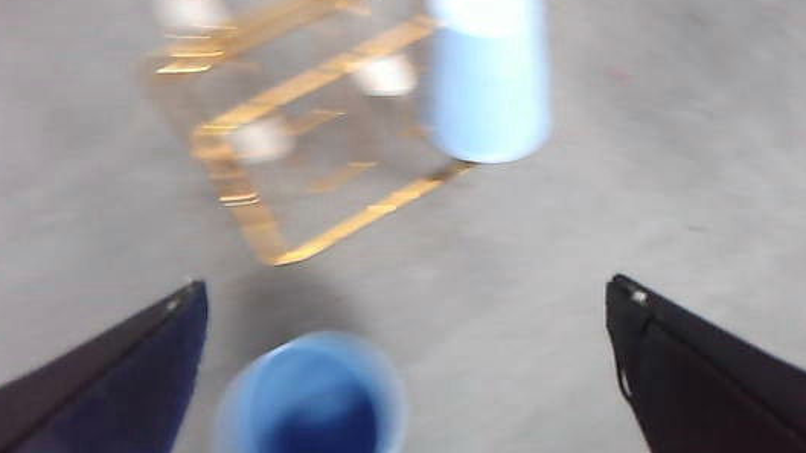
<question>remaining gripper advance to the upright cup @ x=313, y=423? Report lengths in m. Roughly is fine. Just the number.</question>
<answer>0.21</answer>
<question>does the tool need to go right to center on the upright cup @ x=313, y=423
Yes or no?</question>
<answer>No.</answer>
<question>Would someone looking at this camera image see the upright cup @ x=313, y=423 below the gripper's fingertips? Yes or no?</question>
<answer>Yes.</answer>
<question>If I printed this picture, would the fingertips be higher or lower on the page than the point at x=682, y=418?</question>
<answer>Higher.</answer>
